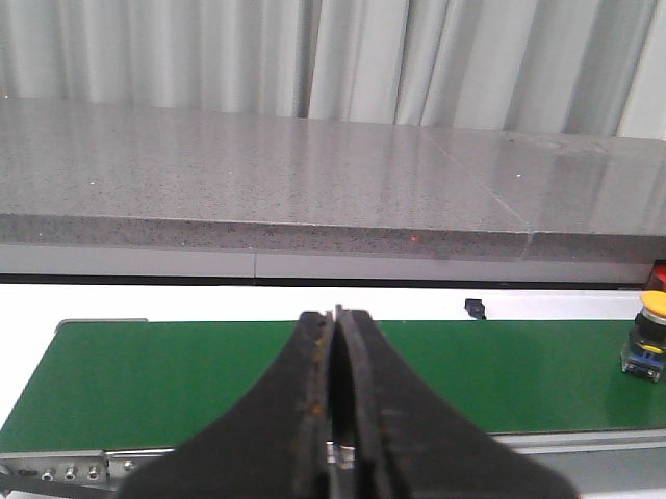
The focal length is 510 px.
Query: Which of the spot at pixel (88, 175) or the spot at pixel (380, 89) is the shorter distance from the camera?
Result: Going with the spot at pixel (88, 175).
Query: The spot at pixel (245, 257) is how far from the camera? Use inches.
Result: About 26.6 inches.
Query: How far off is the spot at pixel (523, 229) from whoever took this picture? Use inches.
Result: Looks like 27.8 inches.
Query: What's the depth of the spot at pixel (528, 311) in this frame? Use inches.
Result: 27.1 inches or so.
